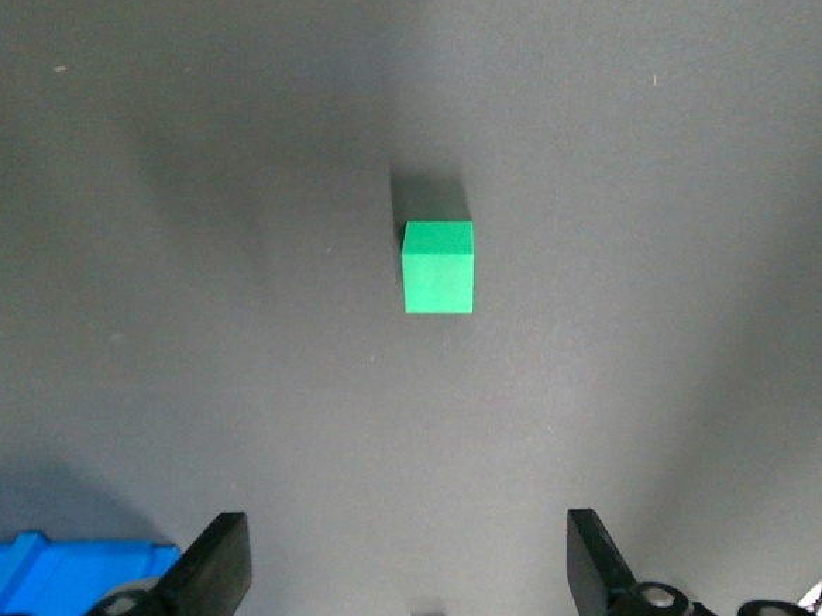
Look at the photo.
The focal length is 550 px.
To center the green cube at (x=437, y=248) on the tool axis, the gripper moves 7mm to the right and 97mm up.
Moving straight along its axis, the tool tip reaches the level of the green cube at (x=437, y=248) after 112mm.
